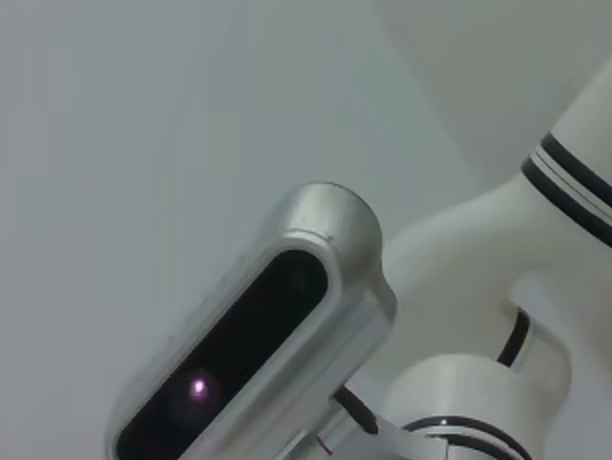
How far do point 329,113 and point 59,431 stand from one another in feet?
0.894

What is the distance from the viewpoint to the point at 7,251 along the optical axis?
0.802 m

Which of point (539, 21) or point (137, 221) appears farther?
point (539, 21)

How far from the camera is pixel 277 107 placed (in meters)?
0.764

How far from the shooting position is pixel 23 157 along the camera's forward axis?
31.28 inches

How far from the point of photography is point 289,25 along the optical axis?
2.485 feet

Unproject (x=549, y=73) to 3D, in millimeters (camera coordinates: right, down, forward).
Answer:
(403, -261, 2008)

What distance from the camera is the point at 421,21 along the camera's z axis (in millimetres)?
2016

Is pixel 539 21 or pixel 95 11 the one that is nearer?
pixel 95 11

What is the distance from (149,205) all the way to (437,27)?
4.305 feet

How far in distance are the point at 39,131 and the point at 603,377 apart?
38.9 cm

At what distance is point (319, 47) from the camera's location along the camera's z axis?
75.6 centimetres

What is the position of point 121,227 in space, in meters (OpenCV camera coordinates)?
(-0.119, -0.002, 0.788)

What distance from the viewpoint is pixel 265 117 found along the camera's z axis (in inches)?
30.14

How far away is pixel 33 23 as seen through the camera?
785 millimetres

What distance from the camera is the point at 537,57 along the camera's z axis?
2.009 meters

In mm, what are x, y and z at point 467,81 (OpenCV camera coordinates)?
(268, -248, 2011)

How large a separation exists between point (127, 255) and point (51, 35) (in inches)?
5.94

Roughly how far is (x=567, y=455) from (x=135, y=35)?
1.236 feet

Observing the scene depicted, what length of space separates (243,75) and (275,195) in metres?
0.079
